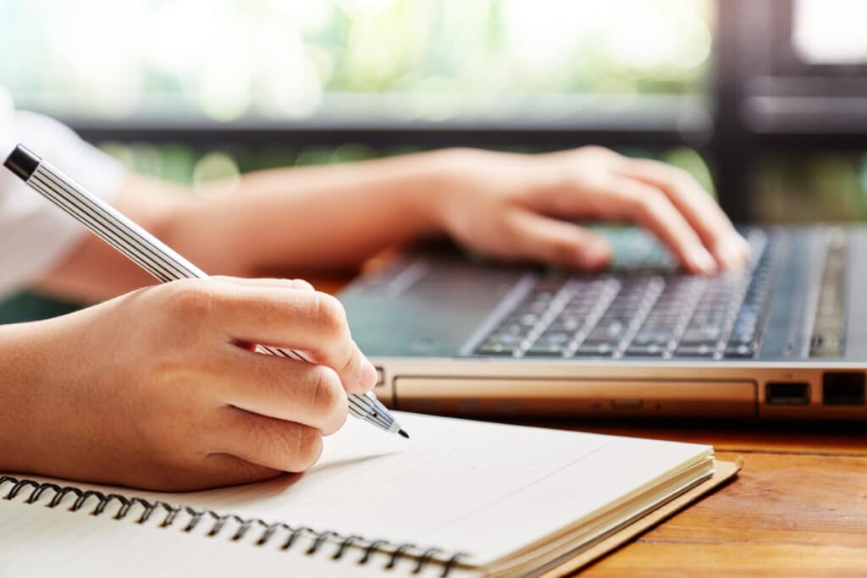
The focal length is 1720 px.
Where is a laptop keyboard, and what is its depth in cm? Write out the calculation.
Pixel: (641, 315)
Endpoints: (482, 340), (765, 299)
Size in the image = sqrt((765 - 482)**2 + (340 - 299)**2) = 286 px
Actual size ~ 12.0 cm
Depth = focal length * actual size / size in the image = 1720 * 12.0 / 286 = 72.2 cm
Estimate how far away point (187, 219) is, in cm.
96.0
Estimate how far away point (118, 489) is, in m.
0.578
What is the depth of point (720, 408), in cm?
64.4
